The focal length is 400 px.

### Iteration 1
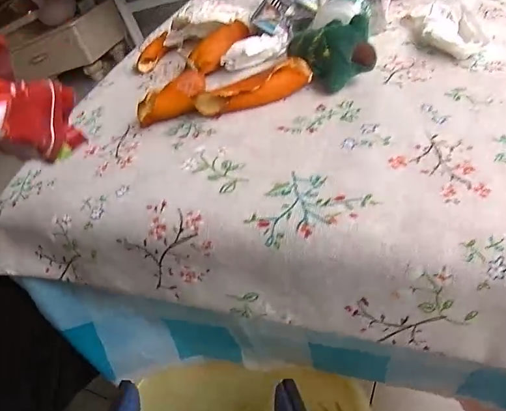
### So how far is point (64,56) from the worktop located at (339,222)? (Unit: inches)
67.1 inches or so.

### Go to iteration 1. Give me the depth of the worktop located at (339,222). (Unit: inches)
The depth is 6.5 inches.


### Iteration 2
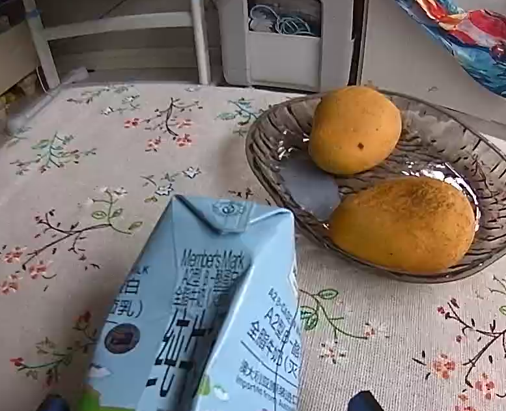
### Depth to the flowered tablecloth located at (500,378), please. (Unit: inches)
4.9 inches.

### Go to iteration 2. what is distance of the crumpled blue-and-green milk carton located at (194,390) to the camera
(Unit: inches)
The depth is 3.1 inches.

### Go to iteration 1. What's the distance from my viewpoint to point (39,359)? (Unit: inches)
10.4 inches from the camera.

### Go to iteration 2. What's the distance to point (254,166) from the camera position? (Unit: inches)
Depth: 7.5 inches.

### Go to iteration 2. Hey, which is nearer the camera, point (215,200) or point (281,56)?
Point (215,200) is in front.

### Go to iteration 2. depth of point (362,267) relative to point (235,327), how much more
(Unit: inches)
About 2.8 inches further away.

